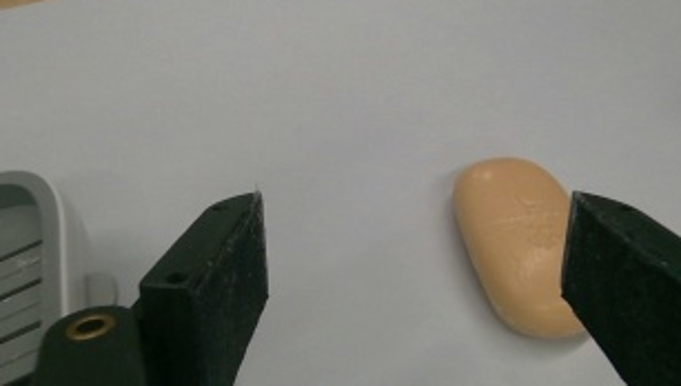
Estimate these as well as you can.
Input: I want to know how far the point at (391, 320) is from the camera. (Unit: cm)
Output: The point at (391, 320) sits about 20.4 centimetres away.
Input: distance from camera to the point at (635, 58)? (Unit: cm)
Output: 32.6 centimetres from the camera.
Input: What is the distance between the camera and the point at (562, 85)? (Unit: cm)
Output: The camera is 30.4 centimetres from the point at (562, 85).
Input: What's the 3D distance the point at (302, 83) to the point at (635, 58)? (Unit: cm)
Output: 23.3 centimetres or so.
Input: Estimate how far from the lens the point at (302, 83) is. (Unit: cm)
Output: 29.6 centimetres, roughly.
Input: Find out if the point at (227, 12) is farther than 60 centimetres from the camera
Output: no
